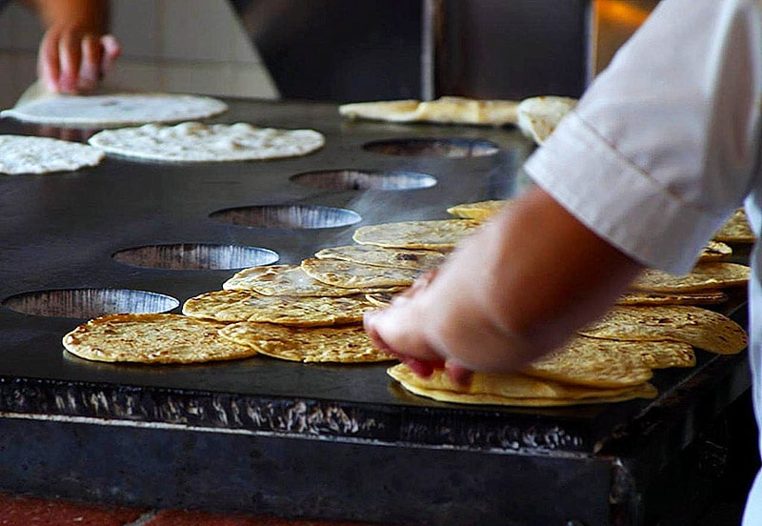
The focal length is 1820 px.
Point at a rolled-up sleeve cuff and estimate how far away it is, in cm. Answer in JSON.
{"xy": [619, 198], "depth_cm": 145.5}
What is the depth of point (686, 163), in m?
1.438
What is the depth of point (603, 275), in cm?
147.4
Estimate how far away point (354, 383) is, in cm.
194.4
